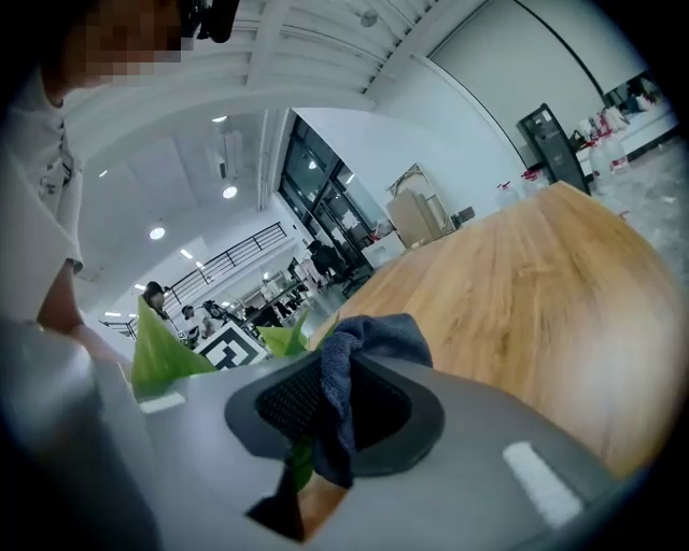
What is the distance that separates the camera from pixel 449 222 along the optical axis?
217.2cm

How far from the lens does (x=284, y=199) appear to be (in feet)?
20.618

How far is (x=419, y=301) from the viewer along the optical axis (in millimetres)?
410

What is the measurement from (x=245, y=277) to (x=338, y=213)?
177.21 inches

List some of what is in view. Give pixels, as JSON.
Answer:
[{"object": "cloth", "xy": [361, 345]}]

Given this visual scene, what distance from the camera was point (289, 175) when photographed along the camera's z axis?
5.415 meters

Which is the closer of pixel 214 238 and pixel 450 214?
pixel 450 214

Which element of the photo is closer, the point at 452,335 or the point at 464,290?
the point at 452,335

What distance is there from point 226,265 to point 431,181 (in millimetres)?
7172

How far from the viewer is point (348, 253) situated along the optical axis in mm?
5350

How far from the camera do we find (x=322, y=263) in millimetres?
2960

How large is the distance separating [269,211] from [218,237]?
2652 millimetres

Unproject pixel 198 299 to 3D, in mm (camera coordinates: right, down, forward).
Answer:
(-5286, 1041, 4848)

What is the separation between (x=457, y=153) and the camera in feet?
5.697

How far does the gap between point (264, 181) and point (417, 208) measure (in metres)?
5.675

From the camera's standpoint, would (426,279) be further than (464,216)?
No

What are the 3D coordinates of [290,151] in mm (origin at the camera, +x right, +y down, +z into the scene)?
(-1706, -4029, 4572)

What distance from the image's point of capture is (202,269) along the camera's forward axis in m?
5.357
